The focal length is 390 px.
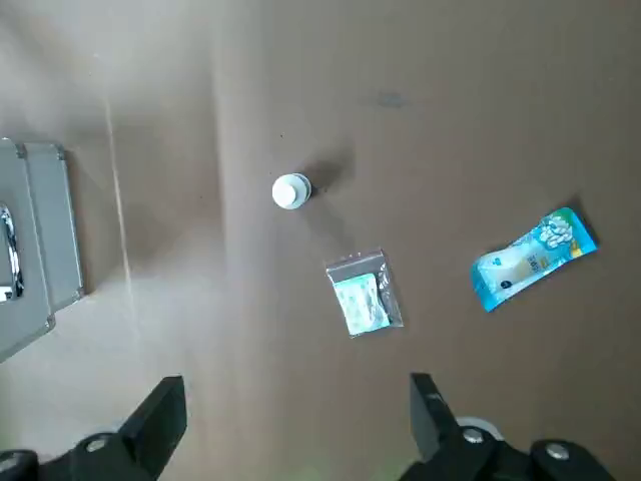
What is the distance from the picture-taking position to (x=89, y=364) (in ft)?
2.21

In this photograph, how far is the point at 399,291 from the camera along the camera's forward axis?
59.1 centimetres

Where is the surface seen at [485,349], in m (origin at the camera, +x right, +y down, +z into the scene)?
(0.253, 0.165, 0.597)

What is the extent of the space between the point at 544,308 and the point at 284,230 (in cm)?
40.5

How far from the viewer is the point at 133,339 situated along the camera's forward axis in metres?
0.65

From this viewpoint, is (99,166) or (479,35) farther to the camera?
(99,166)

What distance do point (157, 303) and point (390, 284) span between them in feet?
1.24

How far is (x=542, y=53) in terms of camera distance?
1.660ft

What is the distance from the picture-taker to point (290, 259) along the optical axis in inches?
23.53

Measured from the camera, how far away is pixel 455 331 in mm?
596

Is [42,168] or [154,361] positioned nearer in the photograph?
[42,168]

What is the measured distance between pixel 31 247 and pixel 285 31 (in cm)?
46.0

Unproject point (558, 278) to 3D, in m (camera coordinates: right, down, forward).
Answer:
(0.346, 0.052, 0.563)

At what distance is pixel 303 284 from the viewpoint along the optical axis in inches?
23.78

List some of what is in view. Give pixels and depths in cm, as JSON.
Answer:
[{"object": "medicine box", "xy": [40, 231], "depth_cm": 54.7}]

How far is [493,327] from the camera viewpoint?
58.8 cm

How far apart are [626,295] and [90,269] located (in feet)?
2.72

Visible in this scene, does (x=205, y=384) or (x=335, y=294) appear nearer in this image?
(x=335, y=294)
